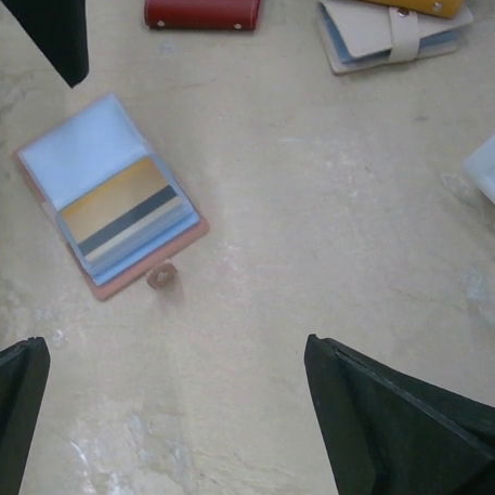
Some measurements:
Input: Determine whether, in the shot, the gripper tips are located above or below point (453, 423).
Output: above
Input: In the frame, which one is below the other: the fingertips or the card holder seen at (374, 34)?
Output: the fingertips
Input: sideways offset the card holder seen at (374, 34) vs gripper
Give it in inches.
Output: 6.4 right
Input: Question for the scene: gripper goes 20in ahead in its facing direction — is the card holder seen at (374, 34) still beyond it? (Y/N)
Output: N
